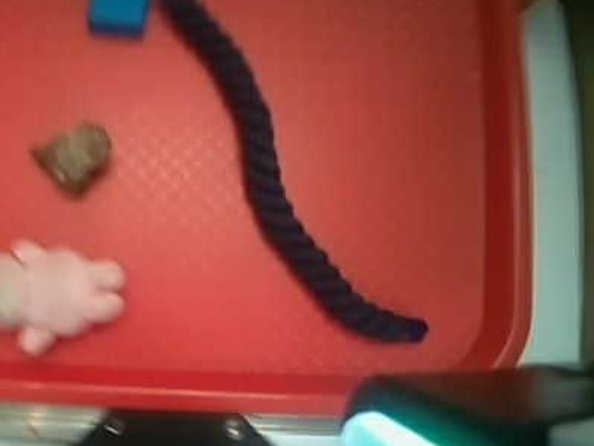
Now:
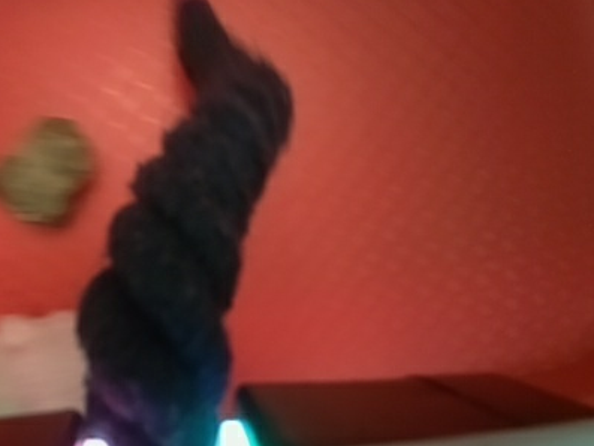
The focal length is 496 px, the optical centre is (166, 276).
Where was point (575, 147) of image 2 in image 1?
[449, 211]
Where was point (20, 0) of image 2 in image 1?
[87, 51]
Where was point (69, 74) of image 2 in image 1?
[109, 101]
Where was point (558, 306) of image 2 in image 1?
[429, 323]
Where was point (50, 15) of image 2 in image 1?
[104, 64]
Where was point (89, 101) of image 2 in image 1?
[118, 120]
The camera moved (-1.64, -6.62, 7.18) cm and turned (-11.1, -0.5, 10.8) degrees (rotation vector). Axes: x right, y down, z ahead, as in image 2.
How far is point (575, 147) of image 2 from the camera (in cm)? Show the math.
Match in image 1: (449, 211)
Lens distortion: too large to triangulate
Depth by eye: about 18.6 cm
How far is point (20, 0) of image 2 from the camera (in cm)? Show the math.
Match in image 1: (87, 51)
Lens distortion: too large to triangulate
Depth by eye: about 17.5 cm
